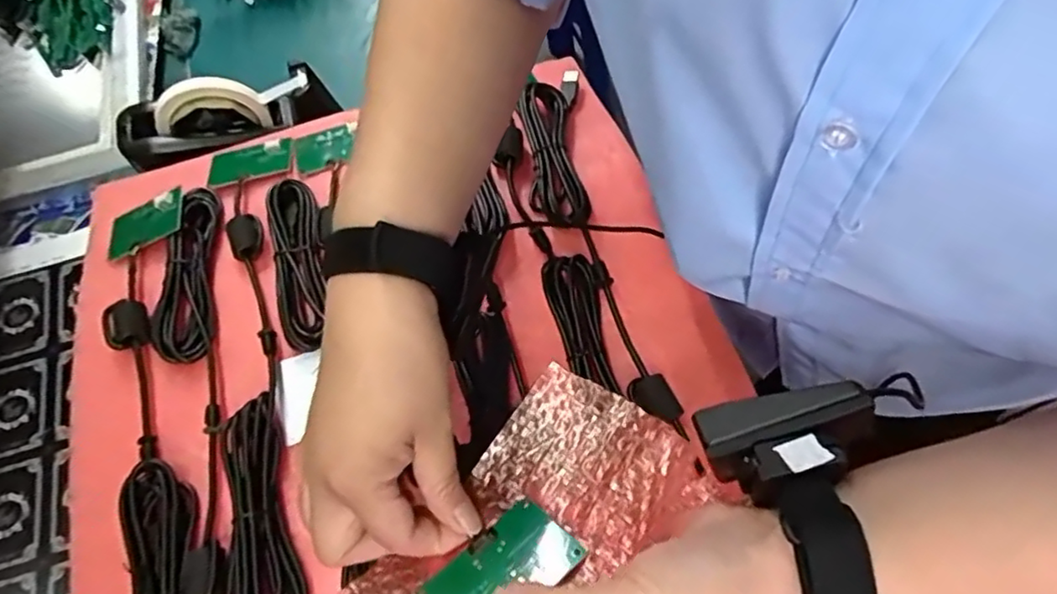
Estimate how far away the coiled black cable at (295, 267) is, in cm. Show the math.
Edge pixels: (290, 179), (305, 352)
True size ≈ 12.8 cm
Size in the image = √((305 − 290)² + (352 − 179)²) = 174 px
Focal length ≈ 620 px
Distance from the camera = focal length × true size / size in the image = 620 × 12.8 / 174 = 45.6 cm
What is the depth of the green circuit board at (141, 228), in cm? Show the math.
Edge pixels: (109, 245), (182, 205)
True size ≈ 6.5 cm
Size in the image = √((182 − 109)² + (245 − 205)²) = 83 px
Distance from the camera = focal length × true size / size in the image = 620 × 6.5 / 83 = 48.6 cm
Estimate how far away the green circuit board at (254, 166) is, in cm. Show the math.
Edge pixels: (209, 172), (291, 153)
True size ≈ 7.2 cm
Size in the image = √((291 − 209)² + (172 − 153)²) = 84 px
Distance from the camera = focal length × true size / size in the image = 620 × 7.2 / 84 = 53.1 cm
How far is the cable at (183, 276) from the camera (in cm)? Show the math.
Edge pixels: (191, 190), (180, 363)
True size ≈ 12.8 cm
Size in the image = √((191 − 180)² + (363 − 190)²) = 173 px
Distance from the camera = focal length × true size / size in the image = 620 × 12.8 / 173 = 45.9 cm
